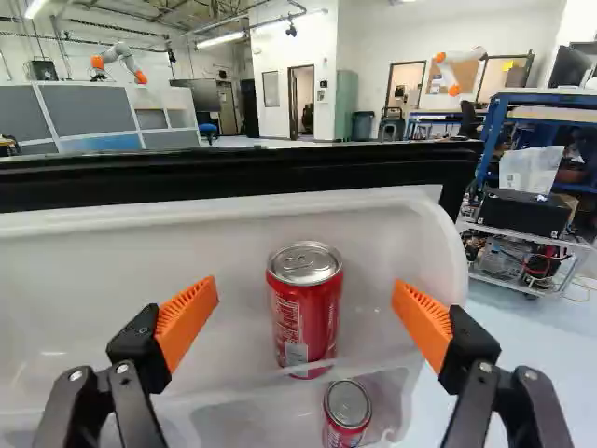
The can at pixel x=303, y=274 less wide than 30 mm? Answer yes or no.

No

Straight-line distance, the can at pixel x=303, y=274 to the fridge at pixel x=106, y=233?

Approx. 142 mm

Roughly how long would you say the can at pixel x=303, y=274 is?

Approx. 91 mm

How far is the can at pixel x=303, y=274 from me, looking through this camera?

Approx. 150 mm

